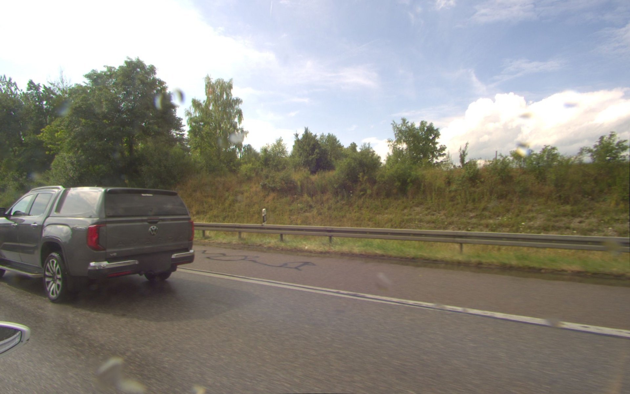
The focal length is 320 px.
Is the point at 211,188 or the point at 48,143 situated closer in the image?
the point at 211,188

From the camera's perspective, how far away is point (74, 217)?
16.2 ft

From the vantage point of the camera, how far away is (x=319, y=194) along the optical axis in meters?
19.9

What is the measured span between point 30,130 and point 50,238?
42.2 meters

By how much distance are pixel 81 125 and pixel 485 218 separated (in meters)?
29.5

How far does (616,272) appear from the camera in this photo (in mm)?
6683

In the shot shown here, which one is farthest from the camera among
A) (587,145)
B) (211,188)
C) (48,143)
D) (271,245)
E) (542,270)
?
(48,143)

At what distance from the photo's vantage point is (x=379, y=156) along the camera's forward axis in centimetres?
1911

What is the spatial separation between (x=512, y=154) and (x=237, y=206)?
16.0 m

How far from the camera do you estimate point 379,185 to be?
1801 centimetres

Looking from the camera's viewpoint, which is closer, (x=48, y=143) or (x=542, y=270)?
(x=542, y=270)

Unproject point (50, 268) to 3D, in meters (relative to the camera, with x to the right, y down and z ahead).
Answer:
(-4.21, 0.99, 5.12)

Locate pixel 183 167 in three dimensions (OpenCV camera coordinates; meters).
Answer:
(-10.93, -2.77, 26.63)

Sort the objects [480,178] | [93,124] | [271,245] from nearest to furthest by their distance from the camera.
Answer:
[271,245]
[480,178]
[93,124]

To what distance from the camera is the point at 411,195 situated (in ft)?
55.3

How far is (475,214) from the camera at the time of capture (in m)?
14.5

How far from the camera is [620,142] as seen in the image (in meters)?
14.1

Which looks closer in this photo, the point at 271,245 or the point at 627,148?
the point at 271,245

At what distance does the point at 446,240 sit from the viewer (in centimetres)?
872

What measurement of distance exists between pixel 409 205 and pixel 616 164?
28.4 feet

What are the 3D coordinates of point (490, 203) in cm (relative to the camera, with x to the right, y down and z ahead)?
(800, 2, 1471)

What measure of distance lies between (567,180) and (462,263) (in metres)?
9.10

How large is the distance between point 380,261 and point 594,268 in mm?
4657
